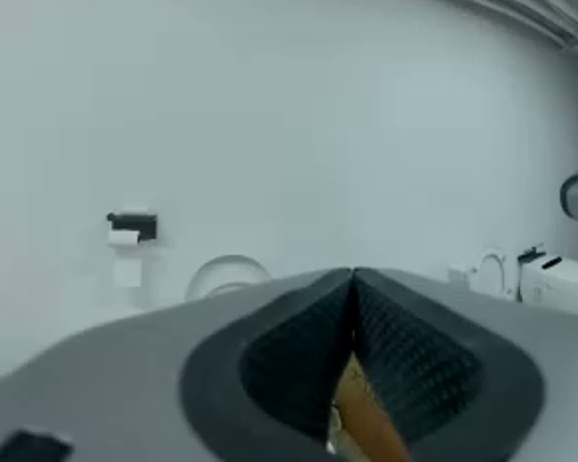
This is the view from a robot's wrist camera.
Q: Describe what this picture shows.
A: A gripper with dark textured fingers points toward a pale bathroom wall with a paper roll on a dark holder and raised toilet seats, while an orange-brown object shows between the fingers.
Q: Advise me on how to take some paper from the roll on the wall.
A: Pull the hanging end down gently, then tear it off.
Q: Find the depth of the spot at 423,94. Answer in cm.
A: About 145.6 cm from the camera.
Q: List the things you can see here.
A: Gripper fingers, paper roll on a dark holder, raised toilet seats, pale wall, orange-brown object
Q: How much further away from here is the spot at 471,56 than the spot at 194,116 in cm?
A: Around 38.9 cm, I think.
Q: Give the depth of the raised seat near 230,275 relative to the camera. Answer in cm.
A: About 113.0 cm from the camera.
